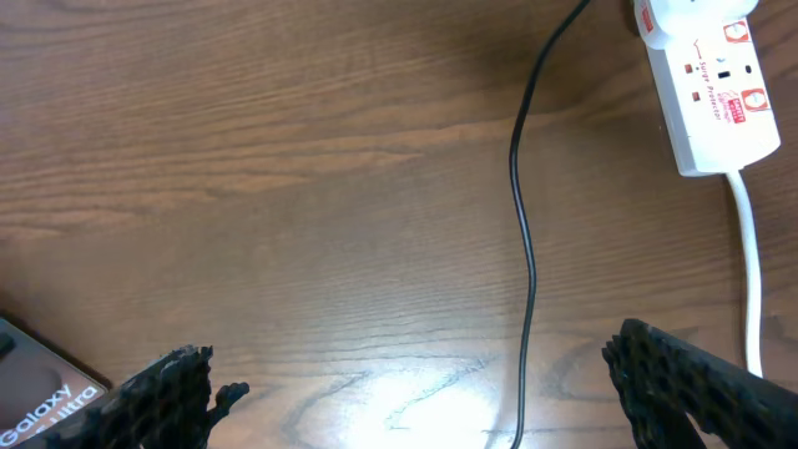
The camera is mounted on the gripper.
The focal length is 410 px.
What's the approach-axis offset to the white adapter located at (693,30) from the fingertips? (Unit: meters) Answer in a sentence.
The fingertips would draw even with the white adapter located at (693,30) after a forward move of 0.242 m.
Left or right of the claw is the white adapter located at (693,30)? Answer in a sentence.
For alignment with the white adapter located at (693,30), the direction of travel is right.
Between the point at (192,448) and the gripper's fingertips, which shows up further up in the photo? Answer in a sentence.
In the photo, the gripper's fingertips appear further up.
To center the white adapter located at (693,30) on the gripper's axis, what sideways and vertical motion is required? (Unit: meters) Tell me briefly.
Go 0.208 m right and 0.077 m up.
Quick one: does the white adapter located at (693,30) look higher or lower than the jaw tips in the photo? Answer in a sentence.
In the photo, the white adapter located at (693,30) appears higher than the jaw tips.
